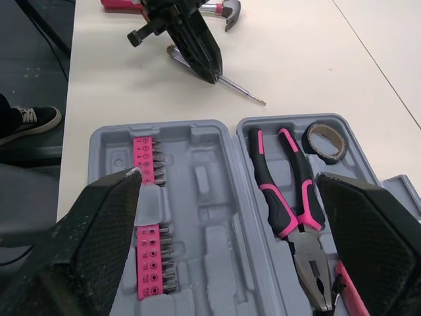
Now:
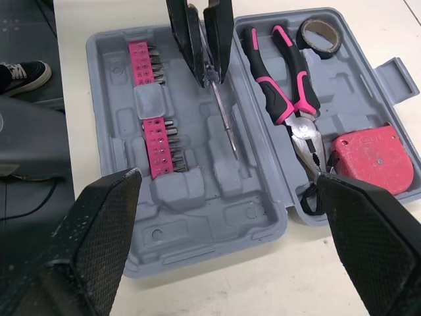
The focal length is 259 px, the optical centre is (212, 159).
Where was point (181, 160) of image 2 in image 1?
[173, 278]
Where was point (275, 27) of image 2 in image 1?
[282, 130]
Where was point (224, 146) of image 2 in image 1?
[221, 263]
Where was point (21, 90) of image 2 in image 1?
[28, 133]
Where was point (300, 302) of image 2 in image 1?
out of view
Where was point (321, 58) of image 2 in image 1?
[327, 164]
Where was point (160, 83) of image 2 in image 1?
[160, 184]
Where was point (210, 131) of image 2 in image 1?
[207, 245]
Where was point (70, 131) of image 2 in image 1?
hidden
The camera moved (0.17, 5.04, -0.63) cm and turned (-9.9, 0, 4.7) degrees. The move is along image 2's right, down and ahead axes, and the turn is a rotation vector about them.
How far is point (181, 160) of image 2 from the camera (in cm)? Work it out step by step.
Match in image 1: (173, 278)
Lens distortion: small
With the camera's turn undone = (173, 278) rotated by (9.9, 0, -4.7) degrees = (183, 230)
Parallax in y = 230 - 160 = 70 px
Pixels from centre = 230 - 159 = 71 px
Depth = (focal length × move down - pixels from centre × move ahead) / parallax = (259 × 5.04 - 71 × (-0.63)) / 70 = (1305.36 - (-44.73)) / 70 = 1350.09 / 70 = 19.3 cm
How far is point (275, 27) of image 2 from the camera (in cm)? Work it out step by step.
Match in image 1: (282, 130)
Lens distortion: small
With the camera's turn undone = (282, 130) rotated by (9.9, 0, -4.7) degrees = (280, 77)
Parallax in y = 77 - 27 = 50 px
Pixels from centre = 77 - 159 = -82 px
Depth = (focal length × move down - pixels from centre × move ahead) / parallax = (259 × 5.04 - (-82) × (-0.63)) / 50 = (1305.36 - 51.66) / 50 = 1253.7 / 50 = 25.1 cm
